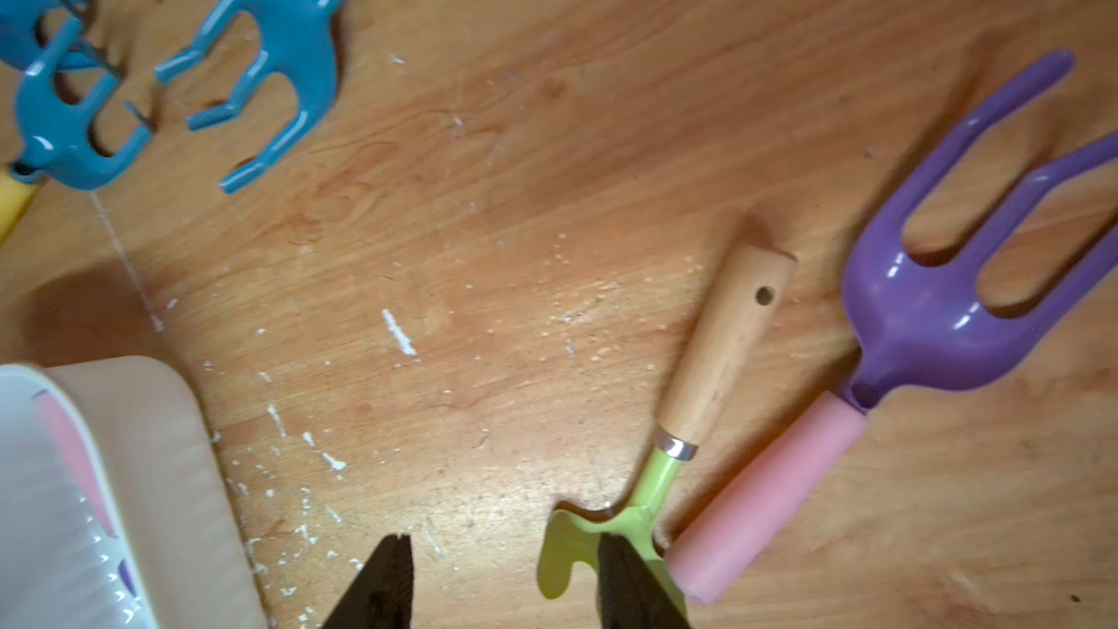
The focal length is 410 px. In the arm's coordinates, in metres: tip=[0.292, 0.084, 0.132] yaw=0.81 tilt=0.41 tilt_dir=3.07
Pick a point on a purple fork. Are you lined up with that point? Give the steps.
Purple fork: at (933, 323)
Where the gripper would land: (580, 402)
Gap right in the image ≈ 0.135 m
Gap up in the image ≈ 0.044 m
Image right, in the arm's axes = (cos(yaw), sin(yaw)) = (cos(0.81), sin(0.81)) = (0.689, 0.724)
Image up, in the arm's axes = (-sin(yaw), cos(yaw)) = (-0.724, 0.689)
Move = gap right × image right + gap up × image up = 0.135 × (0.689, 0.724) + 0.044 × (-0.724, 0.689) = (0.061, 0.128) m
New position = tip + move = (0.292, 0.084) + (0.061, 0.128) = (0.353, 0.212) m
Distance to move = √(0.061² + 0.128²) = 0.142 m
Lined up (within 0.02 m)? 0.142 ≥ 0.02, so no
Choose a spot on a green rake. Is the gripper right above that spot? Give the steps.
Green rake: at (696, 400)
Where the gripper would land: (580, 402)
Gap right in the image ≈ 0.050 m
Gap up in the image ≈ 0.012 m
Image right, in the arm's axes = (cos(yaw), sin(yaw)) = (cos(0.81), sin(0.81)) = (0.689, 0.724)
Image up, in the arm's axes = (-sin(yaw), cos(yaw)) = (-0.724, 0.689)
Move = gap right × image right + gap up × image up = 0.050 × (0.689, 0.724) + 0.012 × (-0.724, 0.689) = (0.026, 0.044) m
New position = tip + move = (0.292, 0.084) + (0.026, 0.044) = (0.318, 0.128) m
Distance to move = √(0.026² + 0.044²) = 0.051 m
Lined up (within 0.02 m)? 0.051 ≥ 0.02, so no
